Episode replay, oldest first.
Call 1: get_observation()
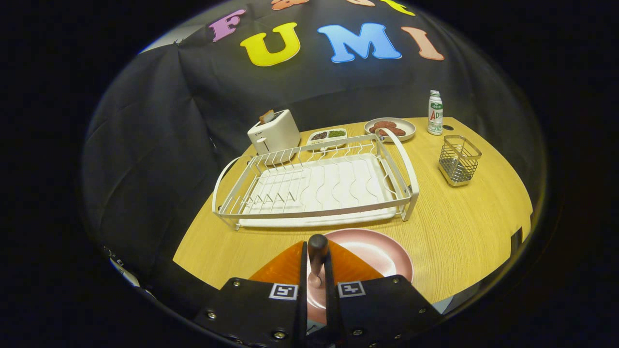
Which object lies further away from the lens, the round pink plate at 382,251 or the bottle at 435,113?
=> the bottle
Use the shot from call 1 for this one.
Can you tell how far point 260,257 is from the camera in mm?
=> around 263 mm
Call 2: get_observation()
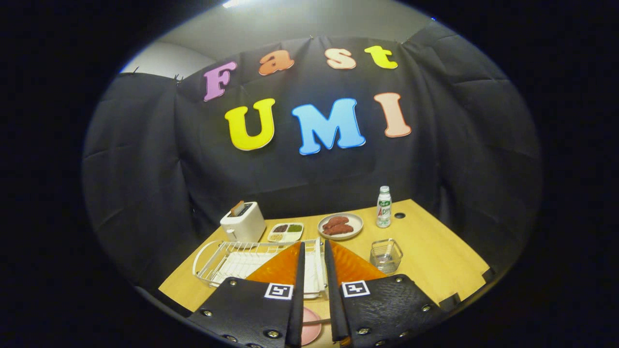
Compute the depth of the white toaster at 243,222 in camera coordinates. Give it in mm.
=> around 544 mm
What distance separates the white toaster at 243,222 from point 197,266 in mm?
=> around 333 mm
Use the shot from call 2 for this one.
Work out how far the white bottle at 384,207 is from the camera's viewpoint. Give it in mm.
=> around 554 mm
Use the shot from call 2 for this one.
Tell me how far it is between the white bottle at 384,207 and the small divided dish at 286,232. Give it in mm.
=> around 431 mm
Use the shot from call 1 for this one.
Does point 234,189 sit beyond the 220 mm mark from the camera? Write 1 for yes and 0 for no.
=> 1
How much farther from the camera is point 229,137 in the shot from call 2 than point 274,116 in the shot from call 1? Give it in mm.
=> 218 mm
